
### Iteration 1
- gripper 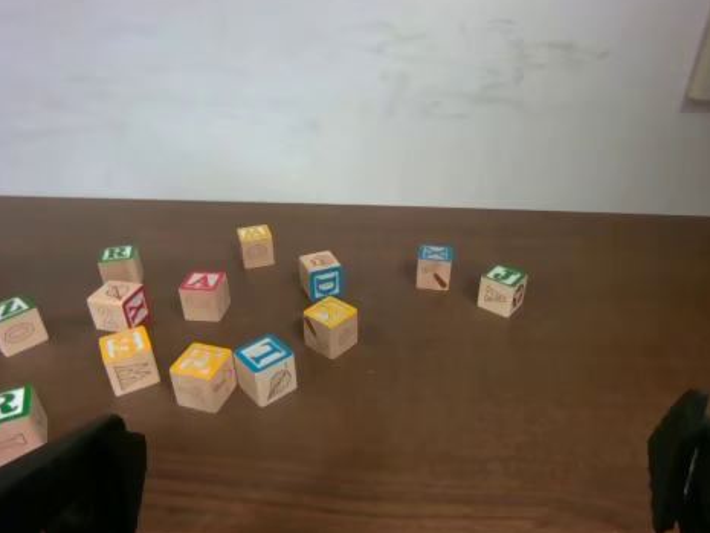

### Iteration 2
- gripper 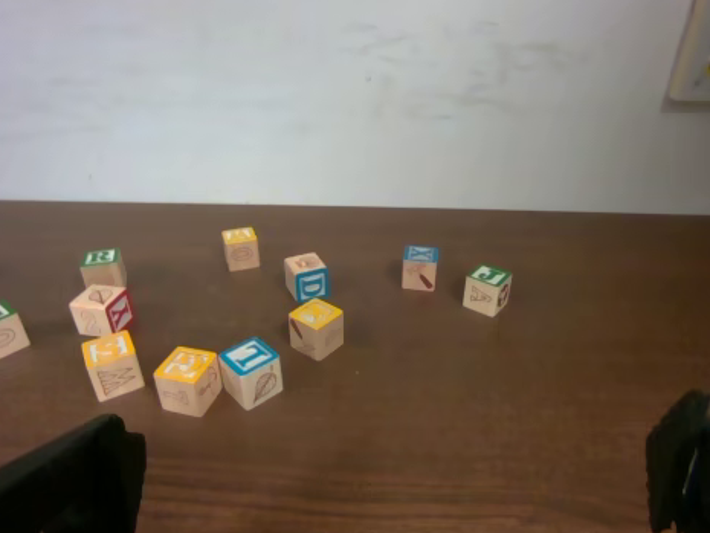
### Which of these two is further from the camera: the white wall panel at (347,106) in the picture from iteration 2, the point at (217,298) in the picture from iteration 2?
white wall panel at (347,106) in the picture from iteration 2

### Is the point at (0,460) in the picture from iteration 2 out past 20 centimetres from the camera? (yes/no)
yes

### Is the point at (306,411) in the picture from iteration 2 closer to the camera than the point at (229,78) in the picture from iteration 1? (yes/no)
yes

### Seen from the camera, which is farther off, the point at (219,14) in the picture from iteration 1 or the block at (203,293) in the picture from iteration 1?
point at (219,14) in the picture from iteration 1

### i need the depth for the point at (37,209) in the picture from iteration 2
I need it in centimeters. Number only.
63.0

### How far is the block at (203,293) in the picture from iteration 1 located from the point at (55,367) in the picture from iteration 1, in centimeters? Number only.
11.7

